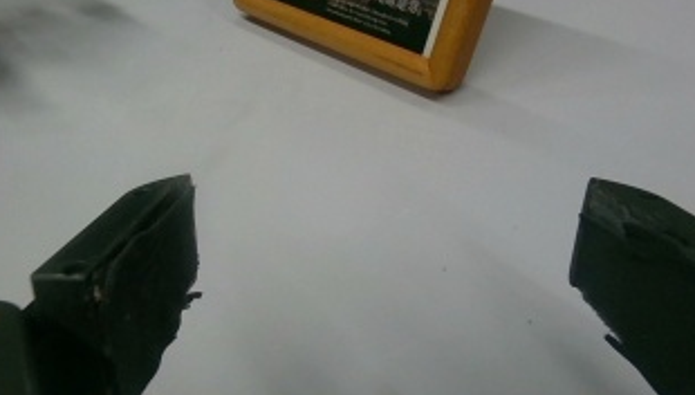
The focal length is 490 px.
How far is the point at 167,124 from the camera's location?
0.25 metres

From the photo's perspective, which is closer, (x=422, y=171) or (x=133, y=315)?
(x=133, y=315)

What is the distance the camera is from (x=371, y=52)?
255 mm

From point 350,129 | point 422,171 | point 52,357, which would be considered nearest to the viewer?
point 52,357

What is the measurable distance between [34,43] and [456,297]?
12.86 inches

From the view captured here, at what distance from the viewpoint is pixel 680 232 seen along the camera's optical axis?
7.4 centimetres

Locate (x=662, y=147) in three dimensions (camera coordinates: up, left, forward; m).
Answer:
(0.022, -0.137, 0.213)

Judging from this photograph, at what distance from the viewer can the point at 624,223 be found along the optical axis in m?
0.08

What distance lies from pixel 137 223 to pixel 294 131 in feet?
0.55

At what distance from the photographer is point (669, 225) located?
0.248 feet

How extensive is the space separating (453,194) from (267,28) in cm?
18.5

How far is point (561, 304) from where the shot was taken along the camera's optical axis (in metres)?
0.16

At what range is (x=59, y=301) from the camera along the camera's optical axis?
0.205ft

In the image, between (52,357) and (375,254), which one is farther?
(375,254)

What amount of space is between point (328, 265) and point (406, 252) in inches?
1.16

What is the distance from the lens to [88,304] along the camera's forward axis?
2.45 inches

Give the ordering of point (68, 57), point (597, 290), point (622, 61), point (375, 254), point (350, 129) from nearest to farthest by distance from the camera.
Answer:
1. point (597, 290)
2. point (375, 254)
3. point (350, 129)
4. point (622, 61)
5. point (68, 57)

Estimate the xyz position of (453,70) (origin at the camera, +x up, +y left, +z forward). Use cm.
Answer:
(6.1, -5.1, 23.5)

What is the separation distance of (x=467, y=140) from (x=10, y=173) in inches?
8.53

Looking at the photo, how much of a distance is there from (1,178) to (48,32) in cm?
15.9

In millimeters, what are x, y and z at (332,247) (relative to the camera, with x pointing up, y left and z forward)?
(-19, 6, 185)

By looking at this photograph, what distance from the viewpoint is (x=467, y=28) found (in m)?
0.22

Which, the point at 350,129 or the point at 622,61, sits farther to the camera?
the point at 622,61
